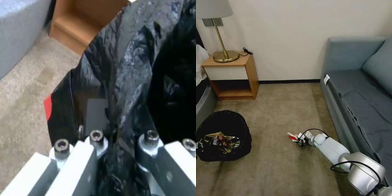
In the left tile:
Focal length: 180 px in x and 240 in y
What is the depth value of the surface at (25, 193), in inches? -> 2.7 in.
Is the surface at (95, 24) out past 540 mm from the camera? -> Yes.
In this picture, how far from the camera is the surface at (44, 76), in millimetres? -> 649 mm.
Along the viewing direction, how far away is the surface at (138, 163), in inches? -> 3.9 in.
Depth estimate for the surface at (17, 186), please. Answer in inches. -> 2.8 in.
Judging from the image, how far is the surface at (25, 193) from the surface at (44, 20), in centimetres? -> 79.5 cm.
